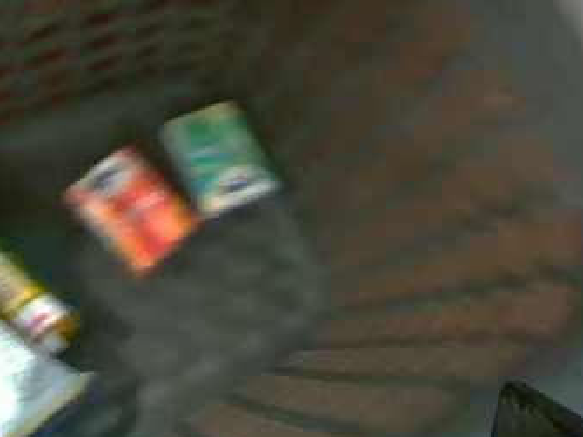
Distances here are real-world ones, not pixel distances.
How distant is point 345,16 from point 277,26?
65 millimetres

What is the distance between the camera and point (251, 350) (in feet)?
1.303

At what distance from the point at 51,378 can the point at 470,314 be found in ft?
0.809

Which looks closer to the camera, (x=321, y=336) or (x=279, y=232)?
(x=321, y=336)

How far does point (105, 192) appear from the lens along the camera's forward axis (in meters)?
0.365

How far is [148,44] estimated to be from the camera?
0.369 metres

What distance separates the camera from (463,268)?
0.305 meters

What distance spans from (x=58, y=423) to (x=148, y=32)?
25.4cm

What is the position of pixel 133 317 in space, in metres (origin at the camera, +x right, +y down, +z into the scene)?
(-0.108, 0.067, 0.377)

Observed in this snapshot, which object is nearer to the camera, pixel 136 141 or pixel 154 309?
pixel 154 309

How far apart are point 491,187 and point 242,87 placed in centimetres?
21.5

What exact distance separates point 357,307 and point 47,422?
0.702 ft

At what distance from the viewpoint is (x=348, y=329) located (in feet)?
1.227

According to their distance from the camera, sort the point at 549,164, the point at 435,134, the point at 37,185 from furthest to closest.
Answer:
the point at 37,185
the point at 435,134
the point at 549,164

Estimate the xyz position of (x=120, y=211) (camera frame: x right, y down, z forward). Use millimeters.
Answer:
(-113, -5, 365)

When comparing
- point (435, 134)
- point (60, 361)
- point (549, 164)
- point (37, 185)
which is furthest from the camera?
point (37, 185)

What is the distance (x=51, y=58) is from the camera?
33.0 centimetres

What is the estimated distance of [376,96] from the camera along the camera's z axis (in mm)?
328

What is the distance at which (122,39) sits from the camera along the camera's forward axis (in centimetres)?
35.0

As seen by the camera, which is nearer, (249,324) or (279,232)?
(249,324)

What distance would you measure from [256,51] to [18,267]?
0.220m

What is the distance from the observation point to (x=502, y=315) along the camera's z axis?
264 millimetres

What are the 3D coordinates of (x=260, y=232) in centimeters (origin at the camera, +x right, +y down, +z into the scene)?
(-2.4, 1.1, 42.6)
